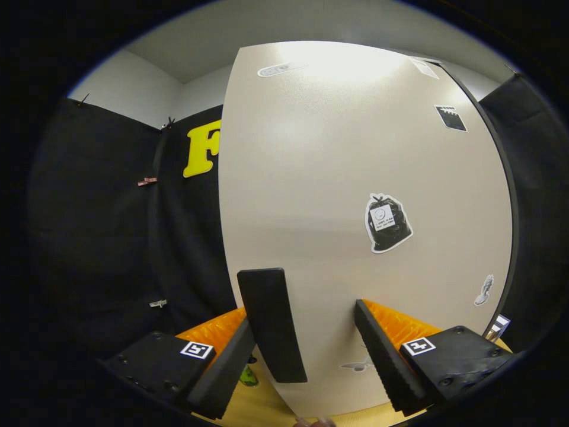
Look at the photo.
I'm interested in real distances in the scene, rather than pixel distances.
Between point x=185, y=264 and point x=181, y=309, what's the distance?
11.3 inches.

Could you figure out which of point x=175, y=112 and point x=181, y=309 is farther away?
Point x=175, y=112.

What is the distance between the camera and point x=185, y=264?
30.4 inches.

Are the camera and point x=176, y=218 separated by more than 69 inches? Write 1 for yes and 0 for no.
0

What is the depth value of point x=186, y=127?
33.0 inches.

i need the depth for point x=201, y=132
31.9 inches.

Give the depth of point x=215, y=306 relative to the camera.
29.1 inches.

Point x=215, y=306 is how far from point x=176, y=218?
19.1 inches.

